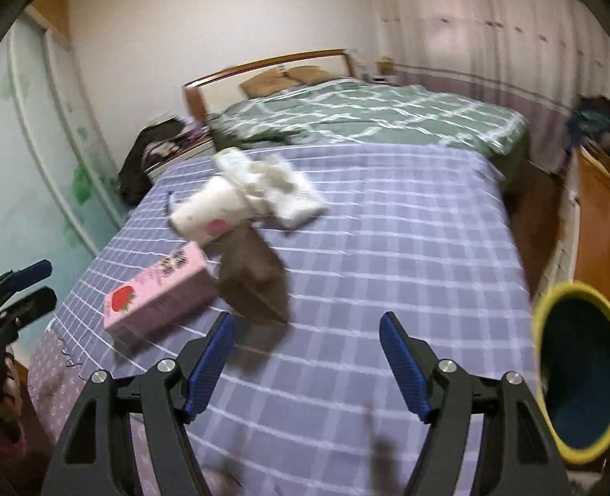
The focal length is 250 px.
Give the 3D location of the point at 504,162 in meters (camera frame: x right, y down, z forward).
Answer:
(1.027, -0.446, 0.920)

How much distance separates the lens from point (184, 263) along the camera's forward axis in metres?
0.21

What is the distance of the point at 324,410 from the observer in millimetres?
135

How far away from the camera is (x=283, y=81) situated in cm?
198.5

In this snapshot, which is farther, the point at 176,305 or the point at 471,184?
the point at 471,184

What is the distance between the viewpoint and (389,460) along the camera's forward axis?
0.331 feet

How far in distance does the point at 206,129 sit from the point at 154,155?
529 millimetres

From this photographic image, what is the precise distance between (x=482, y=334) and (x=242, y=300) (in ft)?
0.59

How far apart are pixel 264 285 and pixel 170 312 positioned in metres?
0.12

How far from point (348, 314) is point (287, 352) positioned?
55mm

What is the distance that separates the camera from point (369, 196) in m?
0.30

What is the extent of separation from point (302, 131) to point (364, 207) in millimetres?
949

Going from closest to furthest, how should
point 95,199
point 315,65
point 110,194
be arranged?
point 95,199 < point 110,194 < point 315,65

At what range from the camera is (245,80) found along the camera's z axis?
1.96 meters

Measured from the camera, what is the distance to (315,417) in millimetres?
132

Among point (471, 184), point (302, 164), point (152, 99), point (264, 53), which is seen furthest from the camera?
point (264, 53)

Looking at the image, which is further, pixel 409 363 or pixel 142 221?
pixel 142 221

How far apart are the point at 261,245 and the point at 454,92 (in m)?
3.13

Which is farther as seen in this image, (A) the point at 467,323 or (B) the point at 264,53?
(B) the point at 264,53

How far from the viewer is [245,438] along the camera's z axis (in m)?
0.13

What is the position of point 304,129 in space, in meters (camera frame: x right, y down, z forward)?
(-0.003, -0.563, 1.096)

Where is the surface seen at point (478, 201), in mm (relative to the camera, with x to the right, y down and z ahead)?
(210, -57, 246)

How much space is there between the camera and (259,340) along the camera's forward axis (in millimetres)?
184
